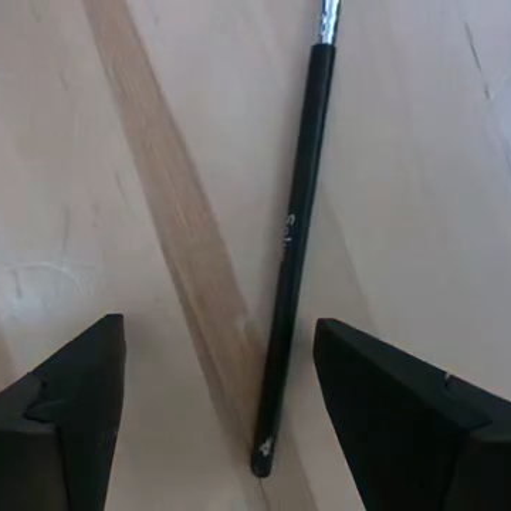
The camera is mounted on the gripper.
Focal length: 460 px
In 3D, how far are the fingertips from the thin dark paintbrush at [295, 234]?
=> approx. 3.0 centimeters
